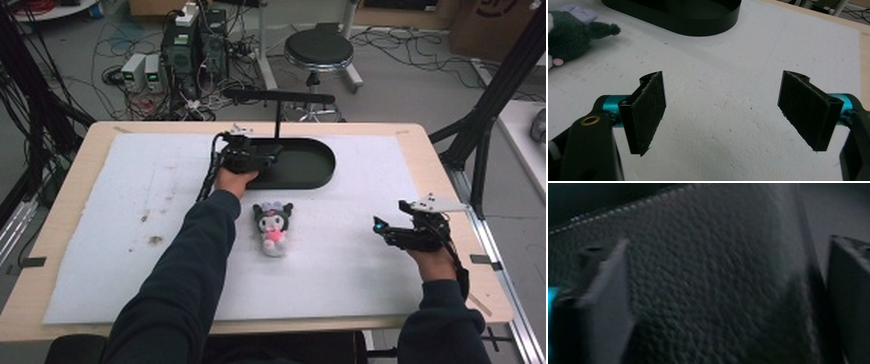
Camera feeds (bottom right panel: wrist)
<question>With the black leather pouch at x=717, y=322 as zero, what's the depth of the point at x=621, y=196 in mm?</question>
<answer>Around 80 millimetres deeper.</answer>
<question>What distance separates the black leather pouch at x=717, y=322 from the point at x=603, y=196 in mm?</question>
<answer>About 100 millimetres apart.</answer>
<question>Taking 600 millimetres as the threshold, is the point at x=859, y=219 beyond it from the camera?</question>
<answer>No.</answer>
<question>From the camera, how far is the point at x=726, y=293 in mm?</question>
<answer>Depth: 105 millimetres.</answer>
